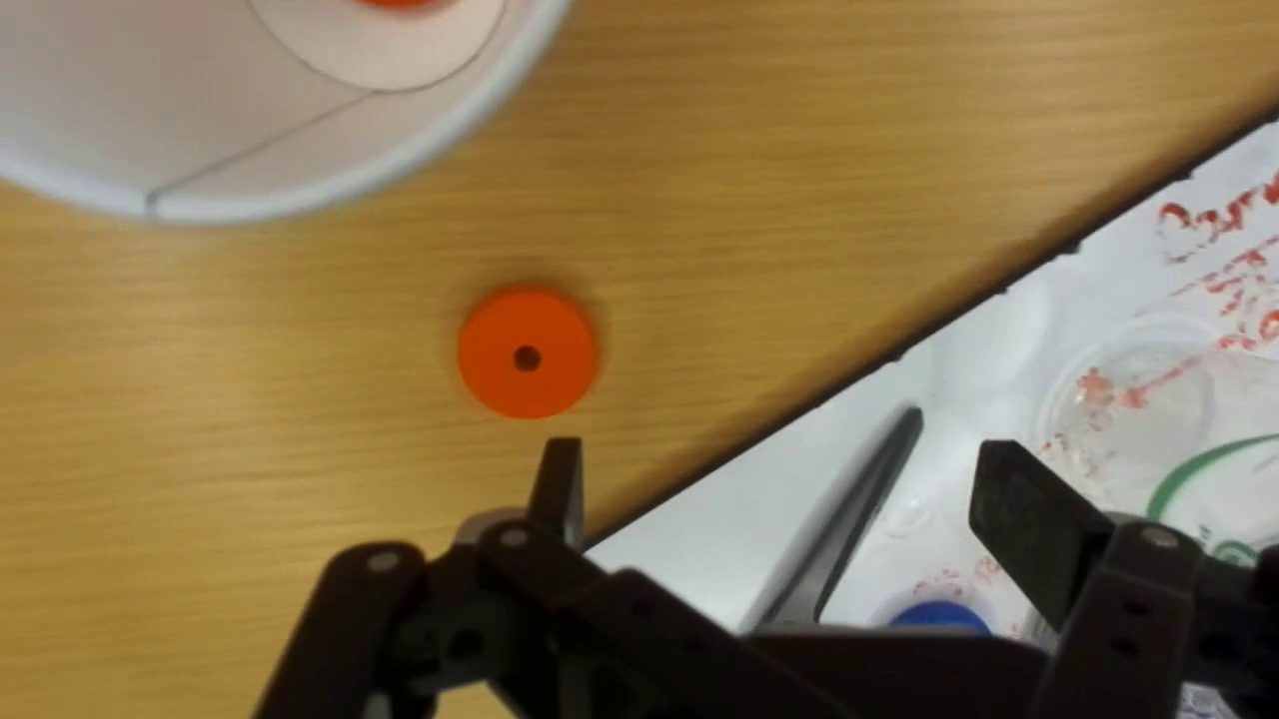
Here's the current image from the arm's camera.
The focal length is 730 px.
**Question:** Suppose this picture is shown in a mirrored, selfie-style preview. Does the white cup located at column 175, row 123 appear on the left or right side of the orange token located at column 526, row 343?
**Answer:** right

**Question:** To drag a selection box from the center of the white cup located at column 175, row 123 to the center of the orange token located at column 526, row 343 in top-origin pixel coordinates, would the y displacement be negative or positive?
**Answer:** positive

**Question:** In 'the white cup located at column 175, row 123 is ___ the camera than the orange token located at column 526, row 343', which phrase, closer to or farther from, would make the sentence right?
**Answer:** closer to

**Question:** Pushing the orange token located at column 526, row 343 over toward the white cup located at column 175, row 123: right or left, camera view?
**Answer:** left

